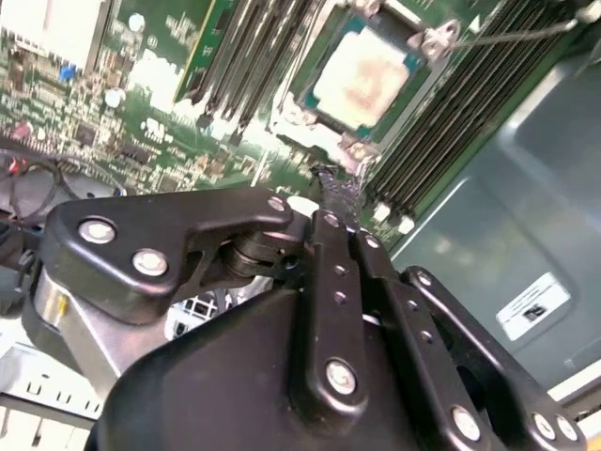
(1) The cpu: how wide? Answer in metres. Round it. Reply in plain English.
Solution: To grasp the cpu, the gripper must open about 0.04 m.
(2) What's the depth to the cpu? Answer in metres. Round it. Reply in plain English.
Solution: The camera sees the cpu at a depth of 0.21 m.
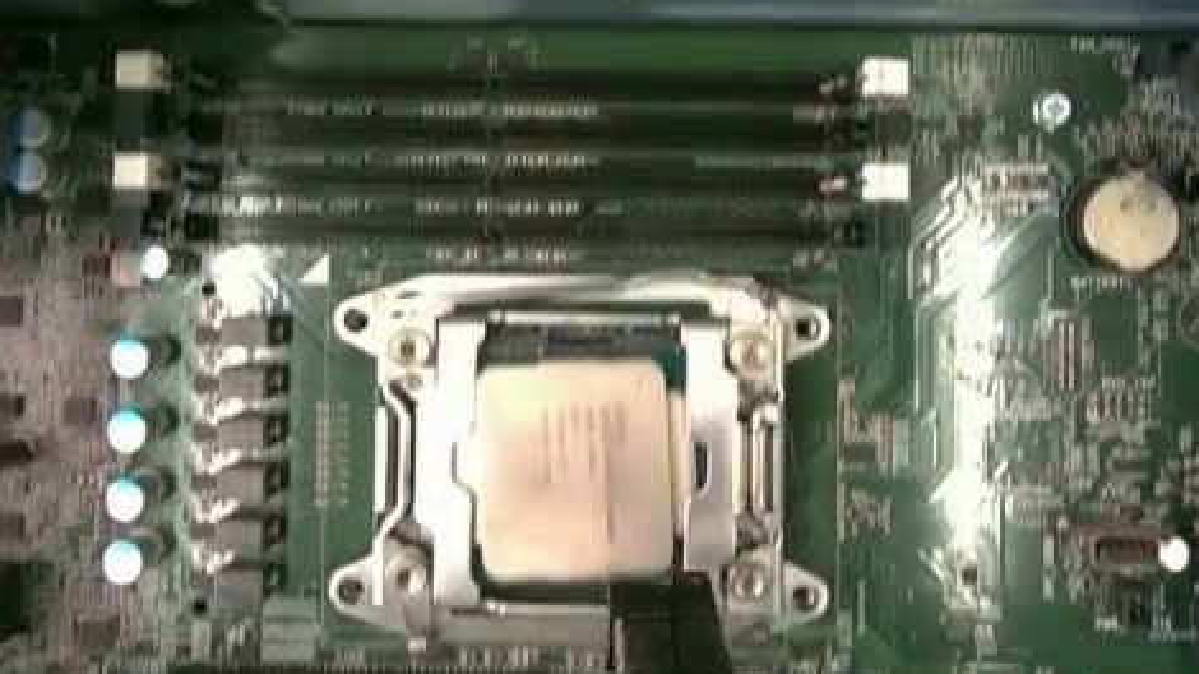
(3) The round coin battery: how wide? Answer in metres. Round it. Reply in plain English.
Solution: To grasp the round coin battery, the gripper must open about 0.02 m.
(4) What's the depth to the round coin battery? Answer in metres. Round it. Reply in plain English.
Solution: The camera sees the round coin battery at a depth of 0.21 m.
